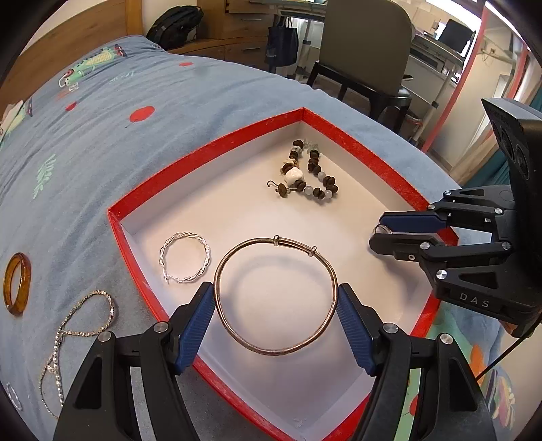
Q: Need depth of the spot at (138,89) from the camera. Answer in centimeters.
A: 28.9 centimeters
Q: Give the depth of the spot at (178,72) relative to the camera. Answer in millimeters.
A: 344 millimeters
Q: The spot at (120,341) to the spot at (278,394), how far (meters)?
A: 0.099 meters
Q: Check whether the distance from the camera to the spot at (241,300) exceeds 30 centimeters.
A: no
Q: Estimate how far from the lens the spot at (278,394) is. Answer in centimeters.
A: 10.4 centimeters
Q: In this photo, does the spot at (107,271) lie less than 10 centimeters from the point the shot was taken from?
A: no
